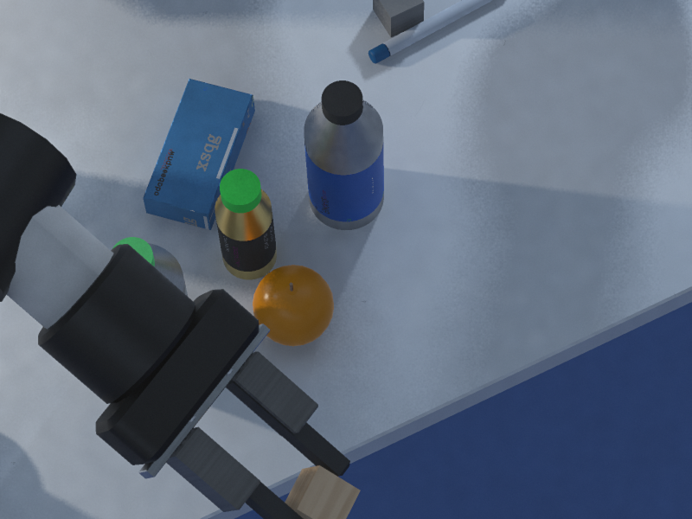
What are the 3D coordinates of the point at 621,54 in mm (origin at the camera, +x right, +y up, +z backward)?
(223, 166, -1752)

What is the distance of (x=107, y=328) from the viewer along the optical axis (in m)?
1.15

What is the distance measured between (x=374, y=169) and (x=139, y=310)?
49.1 centimetres

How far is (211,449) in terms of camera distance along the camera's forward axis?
1185 millimetres

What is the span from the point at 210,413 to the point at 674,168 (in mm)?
414

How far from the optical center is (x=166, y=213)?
1.69m

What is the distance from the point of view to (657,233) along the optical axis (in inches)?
66.22

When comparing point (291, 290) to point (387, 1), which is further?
point (387, 1)

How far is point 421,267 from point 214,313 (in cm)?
50.2

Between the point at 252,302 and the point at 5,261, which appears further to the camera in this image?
the point at 252,302

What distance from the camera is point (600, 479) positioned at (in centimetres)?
225.3

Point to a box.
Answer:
(199, 153)

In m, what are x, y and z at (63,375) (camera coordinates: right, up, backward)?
(-0.214, -0.088, -1.641)

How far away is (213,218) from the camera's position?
1687mm

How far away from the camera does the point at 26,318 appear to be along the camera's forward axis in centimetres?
166.2

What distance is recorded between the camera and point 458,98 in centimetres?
173.8

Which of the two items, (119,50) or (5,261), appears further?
(119,50)

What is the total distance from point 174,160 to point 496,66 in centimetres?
27.4
